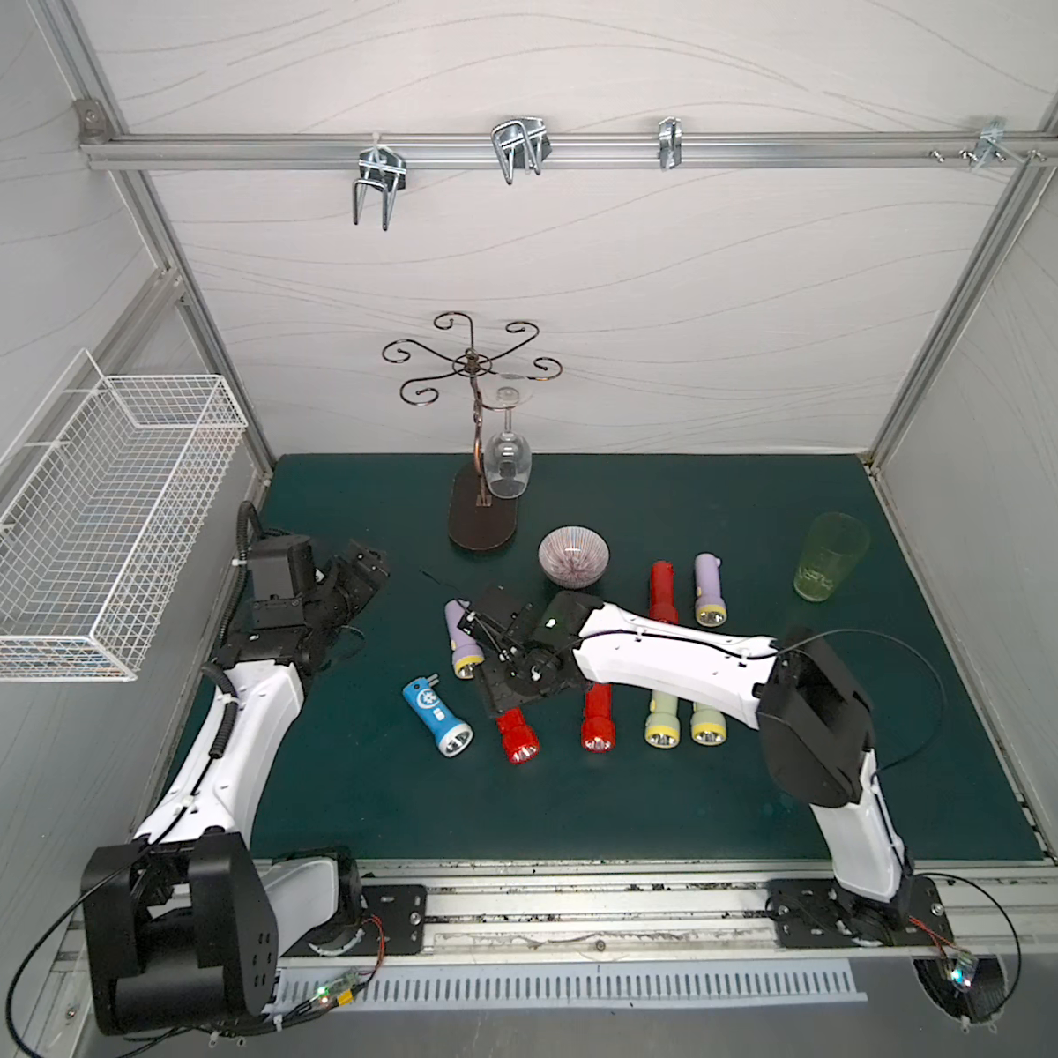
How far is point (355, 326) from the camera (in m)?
1.047
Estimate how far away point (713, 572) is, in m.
1.041
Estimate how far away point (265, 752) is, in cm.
51.7
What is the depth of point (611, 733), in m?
0.869
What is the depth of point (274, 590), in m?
0.637
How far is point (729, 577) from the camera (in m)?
1.042
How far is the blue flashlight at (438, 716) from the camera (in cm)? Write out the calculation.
Actual size ≈ 12.2 cm
Edges: (414, 678), (461, 753)
Size in the image = sqrt((461 - 414)^2 + (753 - 678)^2) = 89 px
Focal length ≈ 640 px
Depth = focal length * actual size / size in the image = 640 * 12.2 / 89 = 87.7 cm
